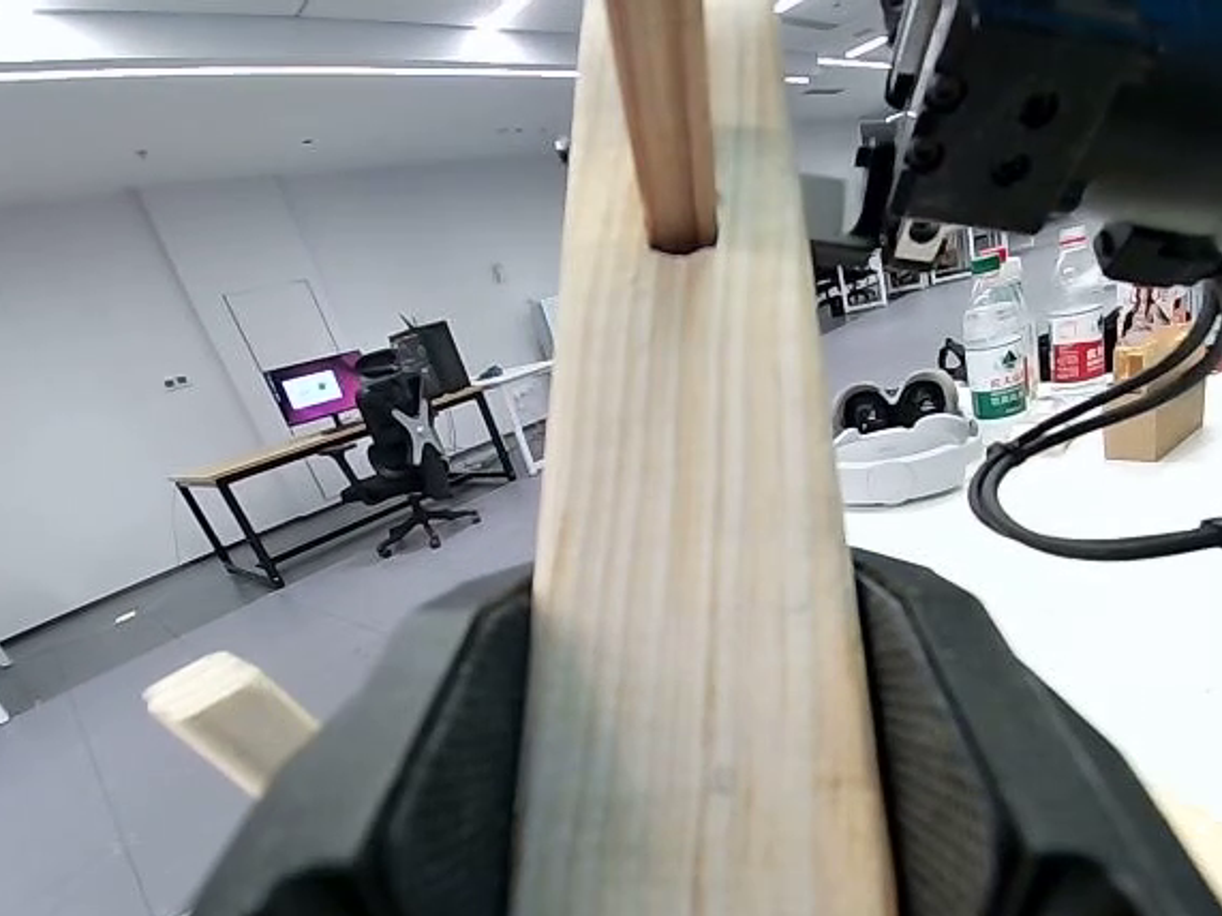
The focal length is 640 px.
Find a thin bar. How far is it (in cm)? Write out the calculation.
Pixel: (658, 118)
Edges: (628, 128), (711, 122)
Apparent size = √((711 − 628)² + (128 − 122)²) = 83 px
Physical size ≈ 1.1 cm
Distance = focal length × physical size / apparent size = 640 × 1.1 / 83 = 8.5 cm
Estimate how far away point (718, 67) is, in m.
0.110
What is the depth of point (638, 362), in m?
0.096
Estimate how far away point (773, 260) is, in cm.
9.9
